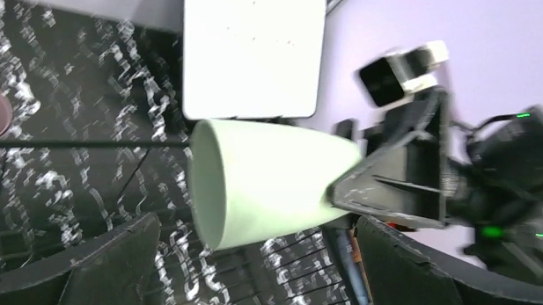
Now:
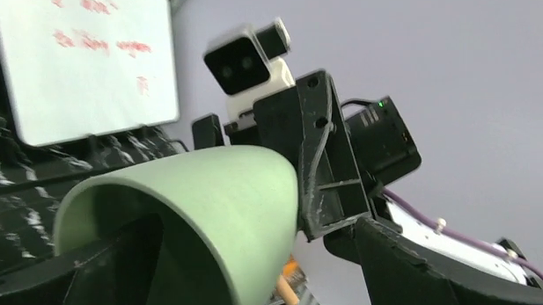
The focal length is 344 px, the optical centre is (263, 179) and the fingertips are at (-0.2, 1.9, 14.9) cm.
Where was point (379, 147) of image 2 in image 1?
[525, 163]
